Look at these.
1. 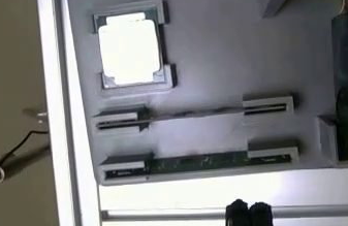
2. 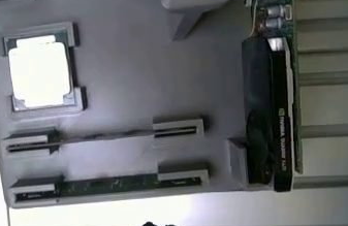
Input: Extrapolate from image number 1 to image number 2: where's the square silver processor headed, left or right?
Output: left
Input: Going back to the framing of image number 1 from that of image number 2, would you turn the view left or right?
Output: left
